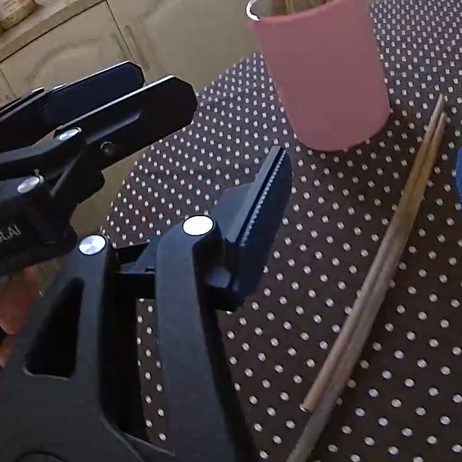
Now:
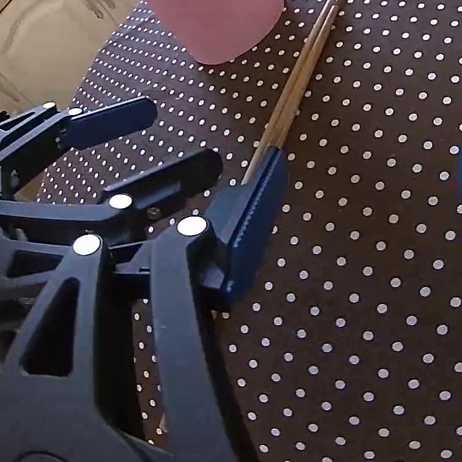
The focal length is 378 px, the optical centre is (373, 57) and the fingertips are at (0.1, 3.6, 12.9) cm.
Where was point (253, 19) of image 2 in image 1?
[367, 116]
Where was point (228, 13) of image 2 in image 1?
[344, 108]
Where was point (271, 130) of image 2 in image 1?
[402, 212]
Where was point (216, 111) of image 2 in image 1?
[336, 191]
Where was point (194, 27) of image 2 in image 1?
[314, 117]
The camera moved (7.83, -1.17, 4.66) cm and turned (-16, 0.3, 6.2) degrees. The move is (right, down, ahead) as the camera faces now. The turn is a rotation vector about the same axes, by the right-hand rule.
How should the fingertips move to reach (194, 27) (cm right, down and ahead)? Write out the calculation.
Same point in image 1: (314, 117)
Lens distortion: too large to triangulate
Depth by eye ≈ 21.4 cm
Right of the camera ≈ -11.0 cm
Down from the camera ≈ -1.8 cm
Offset = (right, down, depth) − fingertips = (-11.0, -1.8, 21.4) − (0.1, 3.6, 12.9) = (-11.1, -5.4, 8.5) cm
Between the fingers? no
